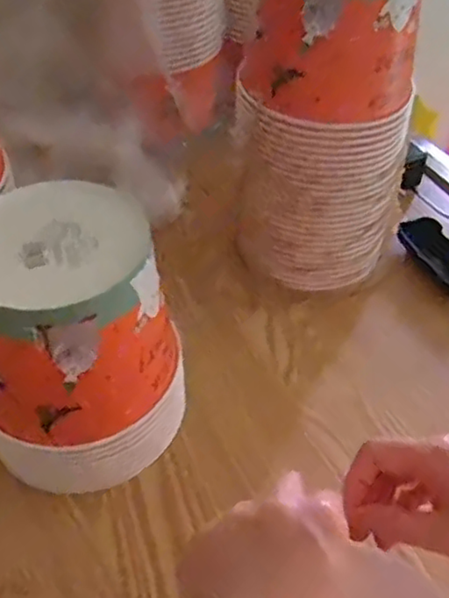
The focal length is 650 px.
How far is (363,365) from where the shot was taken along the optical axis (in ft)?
2.085

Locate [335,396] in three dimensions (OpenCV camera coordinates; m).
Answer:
(0.106, 0.092, 0.619)

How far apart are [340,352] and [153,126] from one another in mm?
341

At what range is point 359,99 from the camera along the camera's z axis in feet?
1.692

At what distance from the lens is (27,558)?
488mm

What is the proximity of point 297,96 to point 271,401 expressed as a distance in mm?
279

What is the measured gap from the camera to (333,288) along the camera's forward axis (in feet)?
2.202

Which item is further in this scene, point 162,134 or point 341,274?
point 162,134

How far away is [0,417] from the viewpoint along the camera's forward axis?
481 mm

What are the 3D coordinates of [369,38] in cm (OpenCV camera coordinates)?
(11.3, -20.3, 48.3)

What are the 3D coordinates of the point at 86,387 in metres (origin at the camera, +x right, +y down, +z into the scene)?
(-0.094, 0.060, 0.457)

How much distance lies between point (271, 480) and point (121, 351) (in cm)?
19.8

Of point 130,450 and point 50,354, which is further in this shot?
point 130,450

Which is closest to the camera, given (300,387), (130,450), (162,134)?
(130,450)

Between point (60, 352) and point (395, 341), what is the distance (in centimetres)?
35.5

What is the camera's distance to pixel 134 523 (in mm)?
515

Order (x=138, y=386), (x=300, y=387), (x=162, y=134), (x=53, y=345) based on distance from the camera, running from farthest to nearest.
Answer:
(x=162, y=134)
(x=300, y=387)
(x=138, y=386)
(x=53, y=345)

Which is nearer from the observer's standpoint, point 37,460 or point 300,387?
point 37,460

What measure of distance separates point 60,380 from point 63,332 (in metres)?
0.042

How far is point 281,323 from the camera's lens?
0.659 metres

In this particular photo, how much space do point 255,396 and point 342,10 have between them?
0.347 meters

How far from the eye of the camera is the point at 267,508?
304 millimetres

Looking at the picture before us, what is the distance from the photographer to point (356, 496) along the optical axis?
1.225 feet
